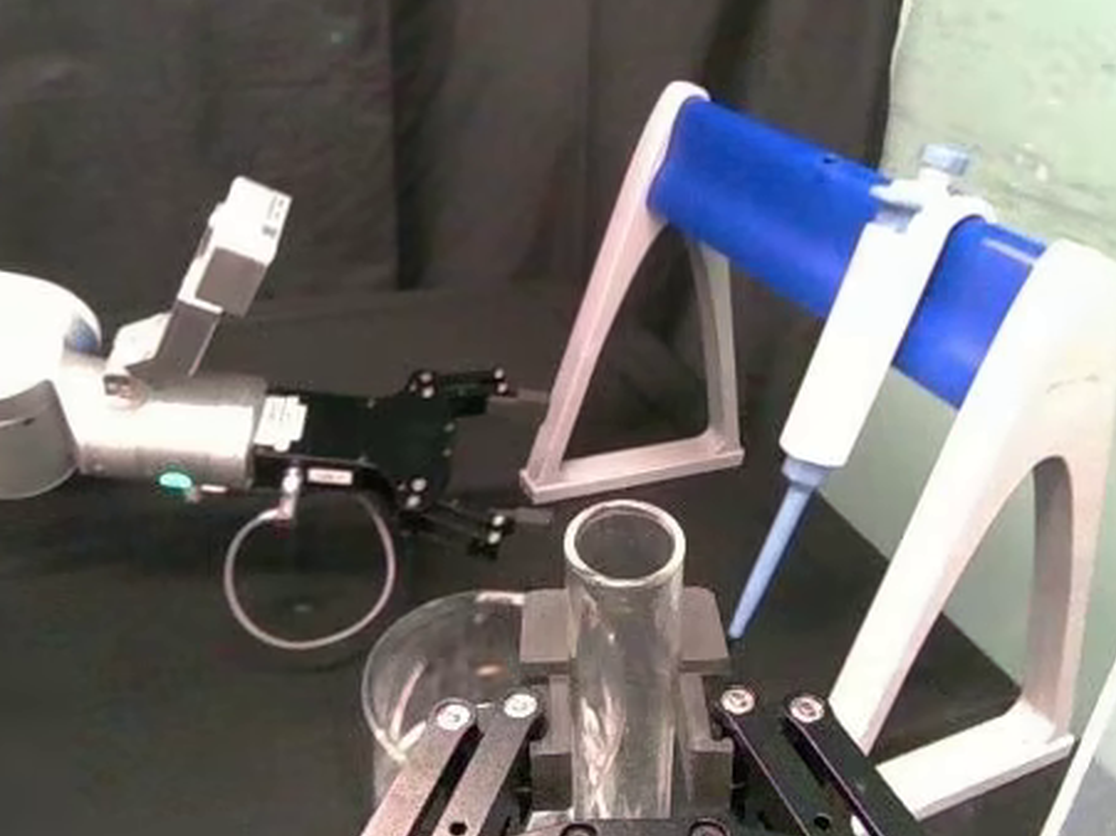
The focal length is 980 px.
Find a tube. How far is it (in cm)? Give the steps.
Pixel: (622, 542)
Opposite edges: (572, 659), (679, 659)
Span in pixels = 679 - 572 = 107 px
Physical span: about 1.5 cm
Depth = focal length * physical span / span in pixels = 980 * 1.5 / 107 = 13.7 cm
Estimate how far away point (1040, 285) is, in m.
0.346
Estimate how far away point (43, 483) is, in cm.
48.0
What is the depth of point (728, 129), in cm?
52.8
